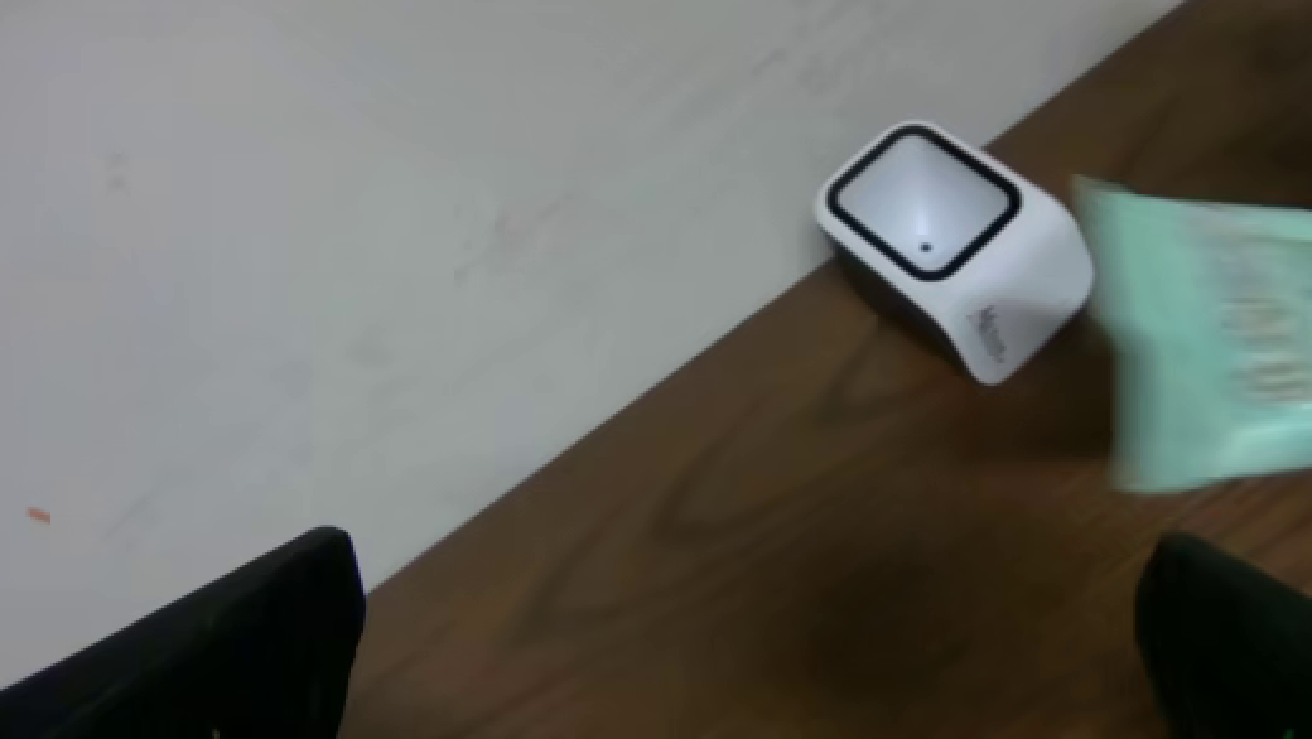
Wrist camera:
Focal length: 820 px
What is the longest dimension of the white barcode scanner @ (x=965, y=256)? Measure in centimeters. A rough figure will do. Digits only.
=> 14
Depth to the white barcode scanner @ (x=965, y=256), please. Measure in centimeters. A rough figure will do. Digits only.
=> 40
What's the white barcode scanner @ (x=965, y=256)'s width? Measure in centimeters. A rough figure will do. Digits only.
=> 9
